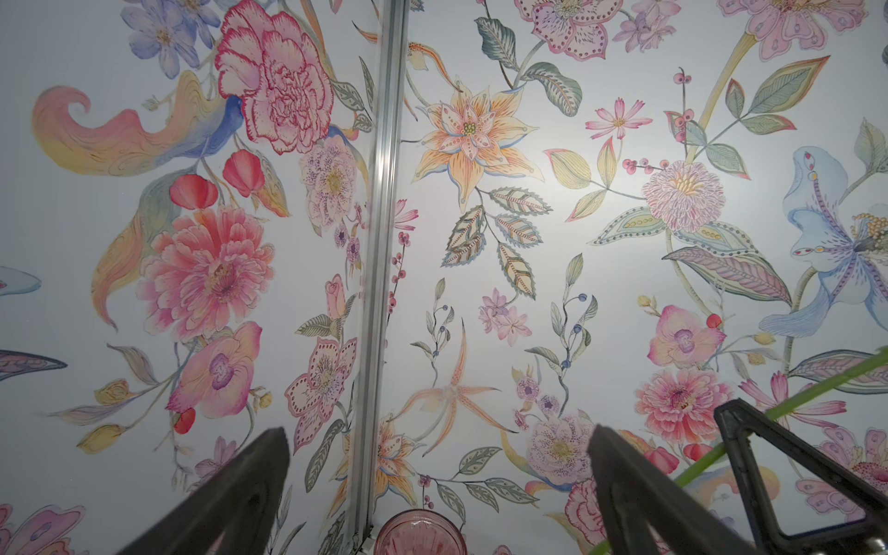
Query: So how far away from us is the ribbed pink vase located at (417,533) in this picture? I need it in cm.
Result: Approximately 36.2 cm.
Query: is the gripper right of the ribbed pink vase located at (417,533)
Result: yes
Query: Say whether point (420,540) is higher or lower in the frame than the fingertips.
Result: Point (420,540) is lower in the frame.
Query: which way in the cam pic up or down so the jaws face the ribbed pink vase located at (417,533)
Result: Direction: down.
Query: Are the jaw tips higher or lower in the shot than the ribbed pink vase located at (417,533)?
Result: The jaw tips are higher in the shot.
